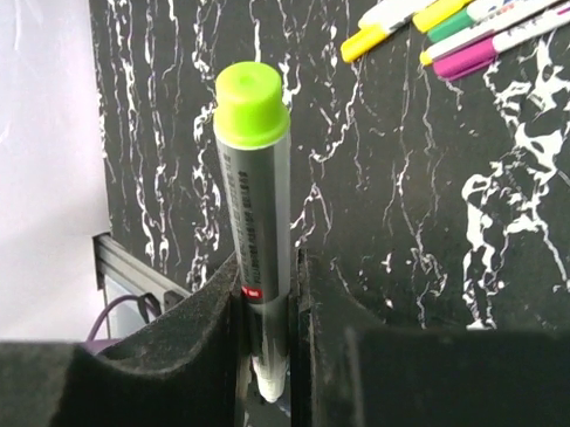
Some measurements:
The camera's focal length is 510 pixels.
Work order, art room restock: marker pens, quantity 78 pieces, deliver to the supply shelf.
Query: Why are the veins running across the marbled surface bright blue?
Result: They aren't blue; they're white.
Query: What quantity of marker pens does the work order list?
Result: 78 pieces
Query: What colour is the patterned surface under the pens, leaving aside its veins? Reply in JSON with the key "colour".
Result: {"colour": "black"}
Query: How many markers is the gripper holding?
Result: Just one
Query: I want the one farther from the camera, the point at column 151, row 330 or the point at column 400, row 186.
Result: point at column 400, row 186
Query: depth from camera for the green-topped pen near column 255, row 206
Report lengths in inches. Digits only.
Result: 3.7
